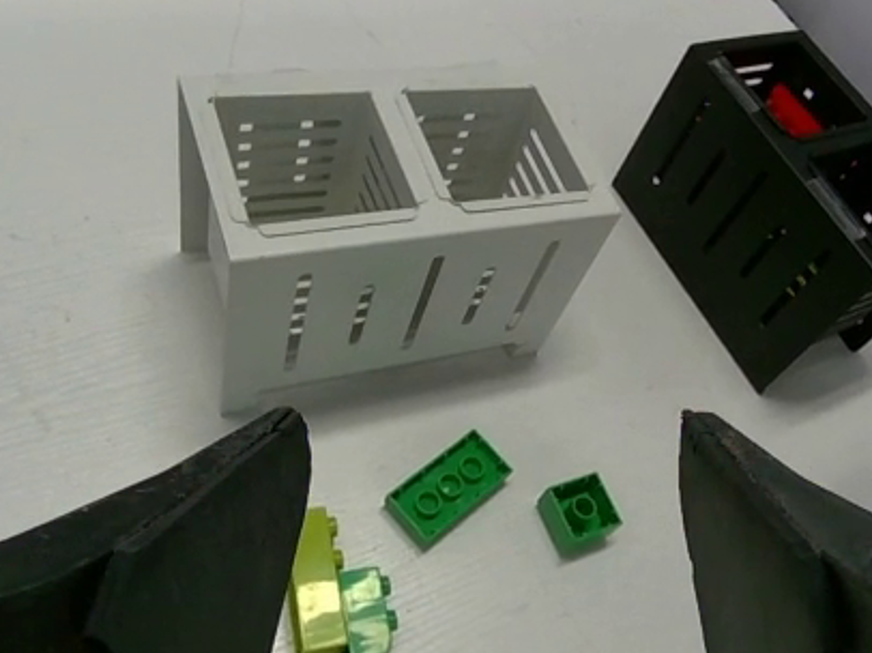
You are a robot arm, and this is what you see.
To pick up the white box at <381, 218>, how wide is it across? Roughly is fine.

0.15 meters.

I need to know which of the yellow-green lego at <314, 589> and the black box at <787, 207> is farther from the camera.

The black box.

